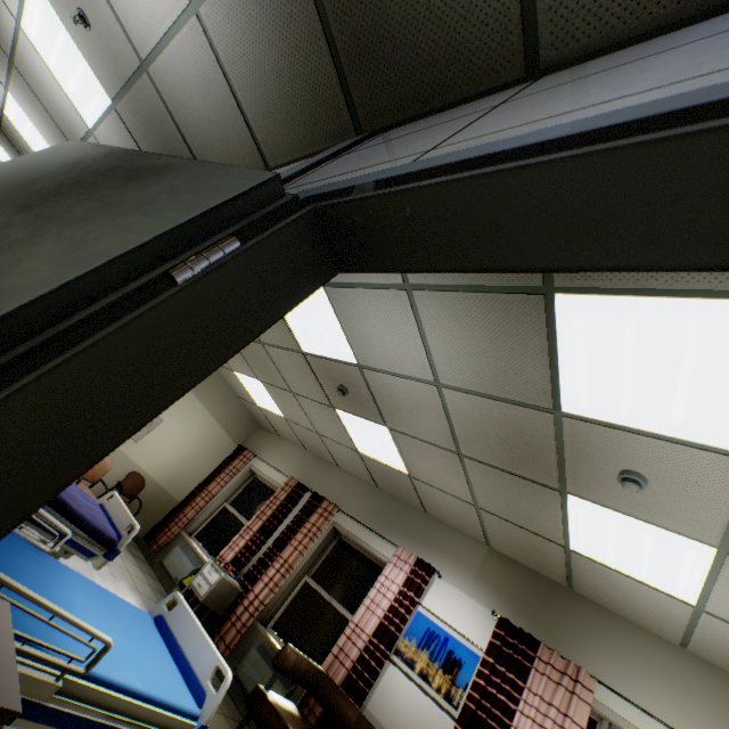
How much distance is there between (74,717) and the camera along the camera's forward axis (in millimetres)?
1599

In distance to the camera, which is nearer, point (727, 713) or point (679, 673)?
point (727, 713)

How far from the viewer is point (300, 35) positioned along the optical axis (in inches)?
79.1

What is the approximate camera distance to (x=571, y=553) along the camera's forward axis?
3.73 meters

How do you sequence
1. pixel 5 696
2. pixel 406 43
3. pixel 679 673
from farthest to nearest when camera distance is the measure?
pixel 679 673 → pixel 406 43 → pixel 5 696

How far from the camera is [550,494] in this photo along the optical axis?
3309 millimetres

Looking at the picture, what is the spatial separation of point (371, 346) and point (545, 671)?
3708mm

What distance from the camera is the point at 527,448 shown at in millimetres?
3082

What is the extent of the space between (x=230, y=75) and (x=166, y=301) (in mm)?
2558

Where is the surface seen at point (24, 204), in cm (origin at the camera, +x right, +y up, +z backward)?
(-102, 48, -110)

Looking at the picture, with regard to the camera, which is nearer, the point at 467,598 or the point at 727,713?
the point at 727,713

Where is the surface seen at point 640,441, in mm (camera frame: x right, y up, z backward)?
(1769, -492, -2334)

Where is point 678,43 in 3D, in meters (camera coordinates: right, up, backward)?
(0.88, 0.90, -1.02)

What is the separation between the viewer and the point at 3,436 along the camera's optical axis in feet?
2.07

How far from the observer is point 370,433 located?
16.3ft

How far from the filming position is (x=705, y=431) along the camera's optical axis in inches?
79.7

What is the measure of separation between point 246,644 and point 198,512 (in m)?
2.83

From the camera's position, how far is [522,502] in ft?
12.1

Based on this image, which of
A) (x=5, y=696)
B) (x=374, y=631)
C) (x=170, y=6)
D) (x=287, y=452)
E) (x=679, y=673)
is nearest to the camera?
(x=5, y=696)

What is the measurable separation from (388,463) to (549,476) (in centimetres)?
247

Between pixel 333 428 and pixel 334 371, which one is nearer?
pixel 334 371

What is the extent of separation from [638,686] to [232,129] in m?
6.15

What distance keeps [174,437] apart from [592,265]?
8258mm
